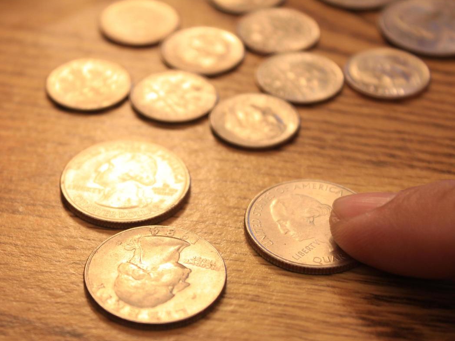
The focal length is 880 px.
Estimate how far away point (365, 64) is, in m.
0.19
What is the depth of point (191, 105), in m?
0.18
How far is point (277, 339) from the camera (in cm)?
13.9
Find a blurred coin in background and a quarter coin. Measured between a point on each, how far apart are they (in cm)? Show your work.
Blurred coin in background: at (435, 25), depth ≈ 20.0 cm
Quarter coin: at (155, 275), depth ≈ 14.5 cm
Difference in the image plane ≈ 8.1 cm
Depth difference = 20.0 - 14.5 = 5.5 cm
Distance = √(difference in the image plane² + depth difference²) = √(8.1² + 5.5²) = 9.8 cm
